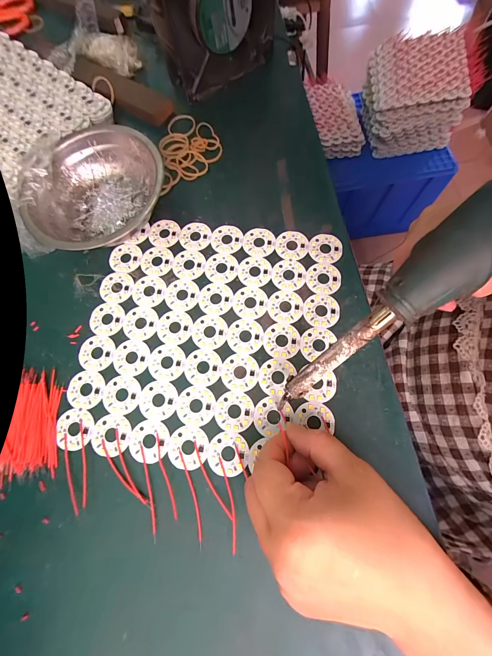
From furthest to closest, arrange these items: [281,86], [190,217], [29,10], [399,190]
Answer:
[399,190]
[29,10]
[281,86]
[190,217]

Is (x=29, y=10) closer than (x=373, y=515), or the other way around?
(x=373, y=515)

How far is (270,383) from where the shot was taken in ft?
0.751

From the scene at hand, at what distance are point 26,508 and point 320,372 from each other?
0.771 ft

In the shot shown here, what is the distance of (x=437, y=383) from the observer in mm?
277

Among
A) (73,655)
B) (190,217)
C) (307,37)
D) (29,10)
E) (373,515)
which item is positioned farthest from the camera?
(307,37)

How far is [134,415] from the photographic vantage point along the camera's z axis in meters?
0.226

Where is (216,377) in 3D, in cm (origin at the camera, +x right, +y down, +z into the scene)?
(-2.4, 4.1, 23.1)

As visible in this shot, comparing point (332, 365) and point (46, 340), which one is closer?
point (332, 365)

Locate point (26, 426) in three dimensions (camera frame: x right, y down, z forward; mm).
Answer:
(-168, 75, 218)

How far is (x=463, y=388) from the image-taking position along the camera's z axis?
258 mm

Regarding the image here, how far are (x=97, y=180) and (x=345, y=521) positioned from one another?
1.157 ft

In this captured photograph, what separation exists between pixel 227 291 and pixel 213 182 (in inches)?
4.89

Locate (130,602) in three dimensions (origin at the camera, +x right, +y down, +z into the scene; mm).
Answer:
(-76, 180, 186)

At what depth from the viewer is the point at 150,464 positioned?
21.4 centimetres

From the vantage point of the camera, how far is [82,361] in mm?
241

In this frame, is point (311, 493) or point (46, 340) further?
point (46, 340)

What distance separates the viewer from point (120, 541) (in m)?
0.199

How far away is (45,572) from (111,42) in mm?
511

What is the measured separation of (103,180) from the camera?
11.51 inches

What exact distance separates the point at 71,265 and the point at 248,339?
18.4 centimetres

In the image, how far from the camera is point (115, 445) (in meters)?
0.219

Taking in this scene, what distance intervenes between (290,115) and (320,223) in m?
0.135
